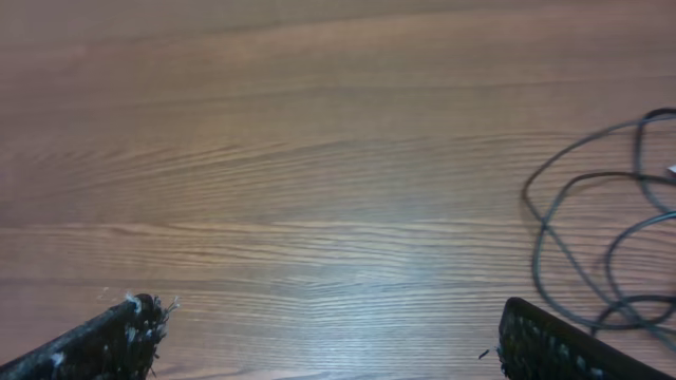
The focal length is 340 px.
**Where along the depth axis is pixel 216,68, counting from the camera (cm)? Answer in JSON.**
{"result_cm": 57.5}

**camera distance: pixel 531,362 less than pixel 22,34? Answer in JSON.**
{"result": true}

**Find the distance between pixel 531,362 and pixel 413,273. Measure in cm. Answer in JSON.**
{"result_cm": 30.4}

